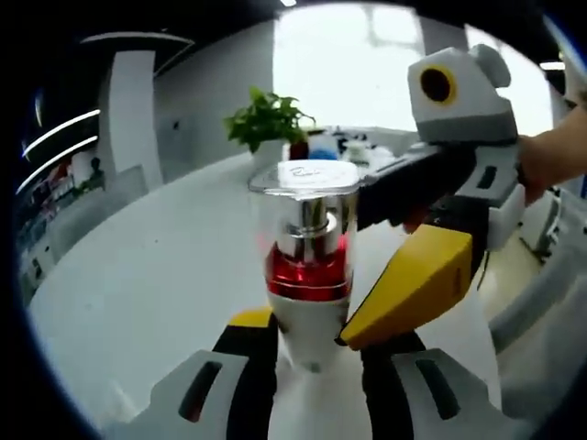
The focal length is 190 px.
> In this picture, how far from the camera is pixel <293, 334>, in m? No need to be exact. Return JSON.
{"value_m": 0.09}
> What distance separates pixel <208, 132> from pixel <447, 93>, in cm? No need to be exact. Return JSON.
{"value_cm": 276}
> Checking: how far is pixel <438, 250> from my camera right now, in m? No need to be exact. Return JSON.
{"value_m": 0.05}
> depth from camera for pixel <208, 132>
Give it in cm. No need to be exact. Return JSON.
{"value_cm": 211}
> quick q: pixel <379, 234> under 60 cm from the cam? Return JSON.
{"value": true}
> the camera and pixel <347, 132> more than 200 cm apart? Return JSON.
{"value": false}
